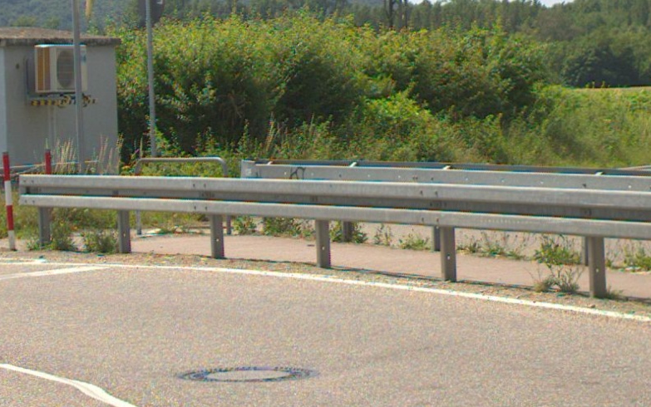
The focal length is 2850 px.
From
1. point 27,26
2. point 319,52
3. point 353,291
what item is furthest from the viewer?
point 319,52

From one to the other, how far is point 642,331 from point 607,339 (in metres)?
0.39

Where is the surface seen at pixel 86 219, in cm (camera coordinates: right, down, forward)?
(-263, 17, 3129)

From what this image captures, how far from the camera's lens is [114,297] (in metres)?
20.7

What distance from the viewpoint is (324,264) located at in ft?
74.7

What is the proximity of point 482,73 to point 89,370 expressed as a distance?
3226cm

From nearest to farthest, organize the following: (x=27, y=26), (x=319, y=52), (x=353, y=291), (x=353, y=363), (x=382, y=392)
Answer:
(x=382, y=392) → (x=353, y=363) → (x=353, y=291) → (x=27, y=26) → (x=319, y=52)

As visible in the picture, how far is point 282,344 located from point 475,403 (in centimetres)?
332

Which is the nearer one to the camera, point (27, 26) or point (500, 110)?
point (27, 26)

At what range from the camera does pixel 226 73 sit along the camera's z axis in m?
40.0

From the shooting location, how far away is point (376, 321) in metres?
18.3

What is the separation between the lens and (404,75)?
149 feet

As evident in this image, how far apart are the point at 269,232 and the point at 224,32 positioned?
12.2 meters

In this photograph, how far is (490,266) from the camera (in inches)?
882

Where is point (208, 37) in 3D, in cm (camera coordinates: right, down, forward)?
(-169, -236, 4088)

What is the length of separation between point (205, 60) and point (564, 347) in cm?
2409

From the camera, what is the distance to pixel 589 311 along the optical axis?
1845cm

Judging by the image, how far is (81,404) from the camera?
1385 cm

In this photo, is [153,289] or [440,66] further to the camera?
[440,66]

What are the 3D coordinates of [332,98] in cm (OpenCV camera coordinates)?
(11, -155, 4201)

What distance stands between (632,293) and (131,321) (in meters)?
3.33

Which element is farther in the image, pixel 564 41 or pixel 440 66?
pixel 564 41

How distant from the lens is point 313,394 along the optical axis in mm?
14366
